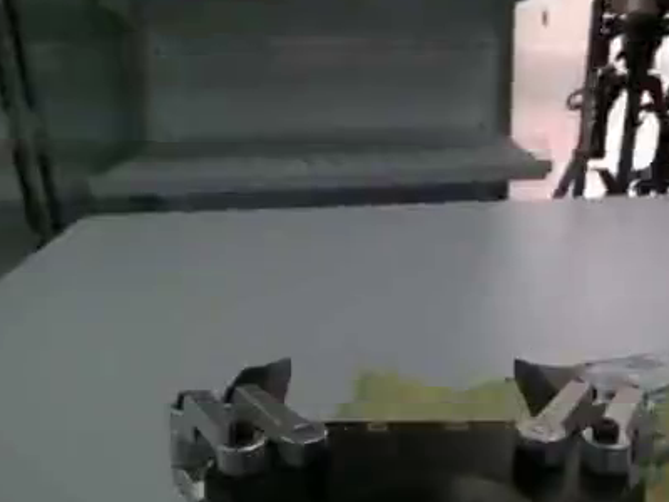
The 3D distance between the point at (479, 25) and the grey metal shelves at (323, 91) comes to 41.4 centimetres.
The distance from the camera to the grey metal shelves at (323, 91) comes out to 136.5 centimetres.
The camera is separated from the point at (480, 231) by 55.8 centimetres.
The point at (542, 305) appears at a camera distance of 40.8 centimetres.
